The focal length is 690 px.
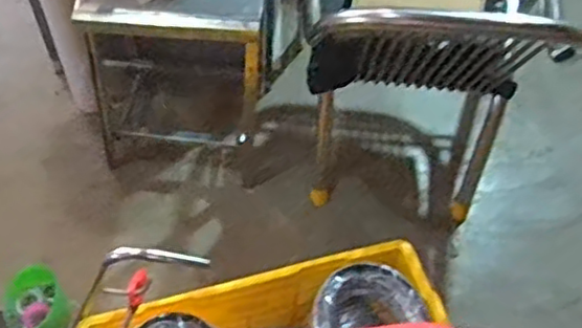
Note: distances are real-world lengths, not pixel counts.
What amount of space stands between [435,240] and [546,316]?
0.288 m

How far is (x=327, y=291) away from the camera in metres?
1.289

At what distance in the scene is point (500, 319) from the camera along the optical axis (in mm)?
1614

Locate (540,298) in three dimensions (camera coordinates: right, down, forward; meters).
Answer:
(0.559, 0.302, 1.651)

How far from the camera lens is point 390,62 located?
135.6cm

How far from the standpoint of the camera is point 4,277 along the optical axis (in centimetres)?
160.9

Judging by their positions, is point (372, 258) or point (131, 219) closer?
point (372, 258)

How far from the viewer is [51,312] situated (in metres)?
1.201

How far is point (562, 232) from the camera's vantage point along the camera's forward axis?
1743mm

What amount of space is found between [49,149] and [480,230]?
109.5 cm

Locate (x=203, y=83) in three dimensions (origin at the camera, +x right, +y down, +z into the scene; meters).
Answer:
(-0.221, -0.202, 1.721)

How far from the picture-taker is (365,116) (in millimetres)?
1845

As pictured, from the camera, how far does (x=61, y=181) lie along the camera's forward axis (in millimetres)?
1728

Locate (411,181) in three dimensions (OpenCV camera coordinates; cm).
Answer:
(29.7, 4.3, 178.0)

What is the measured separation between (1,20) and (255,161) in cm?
96.8

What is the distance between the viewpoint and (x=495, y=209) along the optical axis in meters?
1.738

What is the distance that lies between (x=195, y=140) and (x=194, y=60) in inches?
7.88

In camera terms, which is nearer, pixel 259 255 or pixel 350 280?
pixel 350 280

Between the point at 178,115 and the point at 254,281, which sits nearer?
the point at 254,281

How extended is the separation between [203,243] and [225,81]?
40.6 centimetres

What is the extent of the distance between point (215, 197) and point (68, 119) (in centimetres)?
46.7
